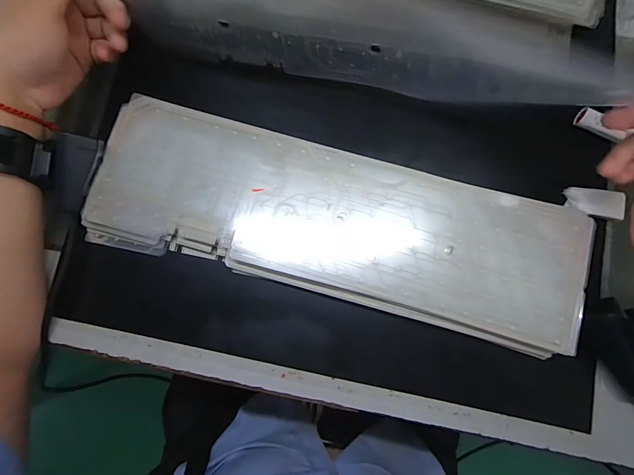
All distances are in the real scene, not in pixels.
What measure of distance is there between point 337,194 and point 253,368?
0.167m

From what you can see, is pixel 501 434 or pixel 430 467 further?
pixel 430 467

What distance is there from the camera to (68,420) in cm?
48.8

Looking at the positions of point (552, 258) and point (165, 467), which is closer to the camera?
point (552, 258)

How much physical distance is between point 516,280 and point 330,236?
155mm

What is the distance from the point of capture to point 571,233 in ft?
0.952

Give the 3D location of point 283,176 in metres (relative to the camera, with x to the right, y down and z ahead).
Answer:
(-0.029, -0.053, 0.308)

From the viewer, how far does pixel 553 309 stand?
27.9 cm

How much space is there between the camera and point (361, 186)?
0.303 meters

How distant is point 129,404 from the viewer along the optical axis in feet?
1.801

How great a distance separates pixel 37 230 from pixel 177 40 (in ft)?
0.727

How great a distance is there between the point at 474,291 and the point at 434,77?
17.1cm

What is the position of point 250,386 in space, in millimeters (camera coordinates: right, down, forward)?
(-57, 128, 303)

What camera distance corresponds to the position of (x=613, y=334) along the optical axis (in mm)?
279

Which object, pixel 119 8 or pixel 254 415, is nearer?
pixel 119 8

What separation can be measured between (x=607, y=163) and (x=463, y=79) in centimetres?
12.0

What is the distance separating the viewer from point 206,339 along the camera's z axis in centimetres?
31.2

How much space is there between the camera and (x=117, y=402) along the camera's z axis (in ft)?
1.761

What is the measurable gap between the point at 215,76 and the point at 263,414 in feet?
1.364

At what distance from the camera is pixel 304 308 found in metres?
0.308

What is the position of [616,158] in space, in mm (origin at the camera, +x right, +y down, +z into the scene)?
(213, -56, 252)
